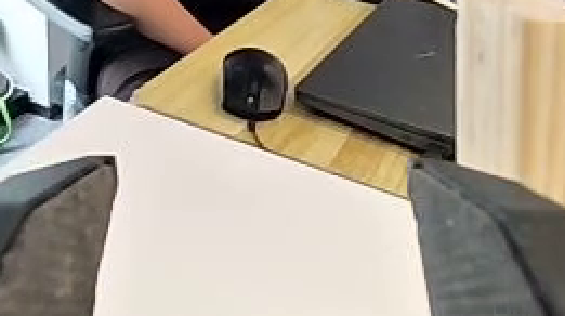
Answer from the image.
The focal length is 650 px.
Can you tell how far the wooden post near 544,107 is from the camera, in meters? Answer in JSON.
=> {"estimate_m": 0.157}
How wide does the mouse near 252,76 measure, in meters? Answer in JSON.
=> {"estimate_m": 0.057}
what is distance of the mouse near 252,76 to the camera
(in meters) Answer in JSON.
=> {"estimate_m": 0.569}
How long would a straight line from the mouse near 252,76 to the wooden post near 544,107 be, in meters? Answer in JSON.
=> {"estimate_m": 0.424}
